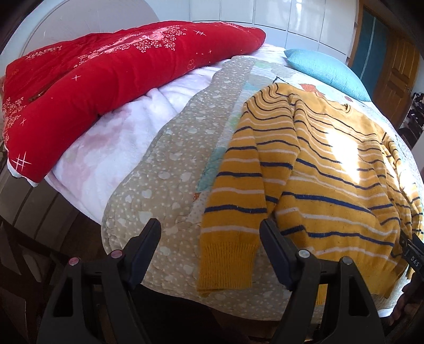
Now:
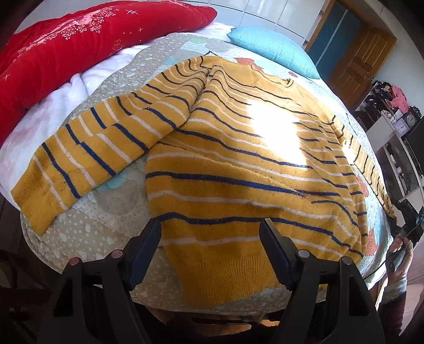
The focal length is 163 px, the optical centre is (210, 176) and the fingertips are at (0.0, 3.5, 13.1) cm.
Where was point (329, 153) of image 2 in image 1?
[387, 176]
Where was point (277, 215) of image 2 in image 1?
[357, 231]
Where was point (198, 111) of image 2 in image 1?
[299, 139]
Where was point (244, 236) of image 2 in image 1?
[339, 247]
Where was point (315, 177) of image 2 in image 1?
[379, 198]
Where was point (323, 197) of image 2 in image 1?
[386, 215]
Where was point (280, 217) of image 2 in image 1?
[359, 233]
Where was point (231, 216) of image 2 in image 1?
[332, 231]
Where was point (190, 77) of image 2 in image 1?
[276, 105]
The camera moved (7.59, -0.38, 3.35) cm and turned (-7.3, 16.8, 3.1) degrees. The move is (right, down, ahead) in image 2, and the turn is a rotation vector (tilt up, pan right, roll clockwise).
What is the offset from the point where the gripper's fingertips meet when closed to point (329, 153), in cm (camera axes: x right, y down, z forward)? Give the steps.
In image 1: (387, 176)
Lens distortion: too large to triangulate
Depth by eye ≈ 24.2 cm
Right of the camera ≈ 22.2 cm
Down from the camera ≈ -4.3 cm
Offset = (right, down, depth) - fingertips = (22.2, -4.3, 24.2) - (0.0, 3.5, 13.1) = (22.2, -7.8, 11.1) cm
If I closed now, would that point be between the fingertips? no
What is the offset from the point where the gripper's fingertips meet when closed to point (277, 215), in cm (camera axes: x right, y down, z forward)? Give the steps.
In image 1: (357, 231)
Lens distortion: too large to triangulate
Depth by eye ≈ 15.5 cm
Right of the camera ≈ 7.0 cm
Down from the camera ≈ 4.0 cm
Offset = (right, down, depth) - fingertips = (7.0, 4.0, 15.5) - (0.0, 3.5, 13.1) = (7.0, 0.5, 2.4) cm
If I closed now, would that point be between the fingertips? no
